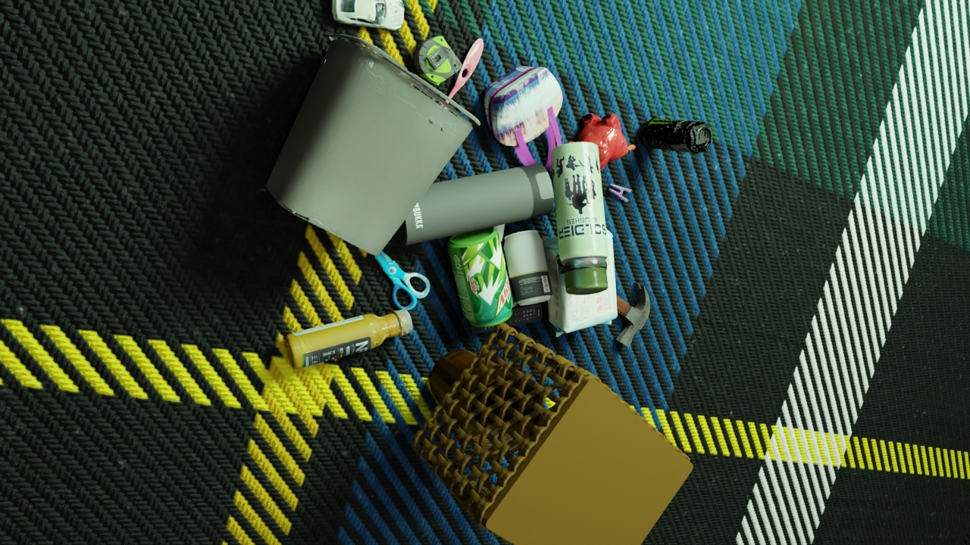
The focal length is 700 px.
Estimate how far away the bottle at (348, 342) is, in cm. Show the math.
Opposite edges: (287, 353), (412, 320)
Actual size across the line of sight ≈ 19.3 cm
Size in pixels = √((412 − 287)² + (353 − 320)²) = 129 px
Depth = focal length × actual size ÷ size in pixels = 700 × 19.3 ÷ 129 = 104.7 cm
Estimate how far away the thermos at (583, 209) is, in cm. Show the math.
Opposite edges: (575, 142), (587, 294)
Actual size across the line of sight ≈ 23.9 cm
Size in pixels = √((587 − 575)² + (294 − 142)²) = 152 px
Depth = focal length × actual size ÷ size in pixels = 700 × 23.9 ÷ 152 = 110.1 cm
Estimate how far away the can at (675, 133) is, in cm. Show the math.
Opposite edges: (637, 133), (712, 138)
Actual size across the line of sight ≈ 12.8 cm
Size in pixels = √((712 − 637)² + (138 − 133)²) = 75 px
Depth = focal length × actual size ÷ size in pixels = 700 × 12.8 ÷ 75 = 119.5 cm
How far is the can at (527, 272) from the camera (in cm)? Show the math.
Opposite edges: (520, 231), (534, 304)
Actual size across the line of sight ≈ 12.1 cm
Size in pixels = √((534 − 520)² + (304 − 231)²) = 74 px
Depth = focal length × actual size ÷ size in pixels = 700 × 12.1 ÷ 74 = 114.5 cm
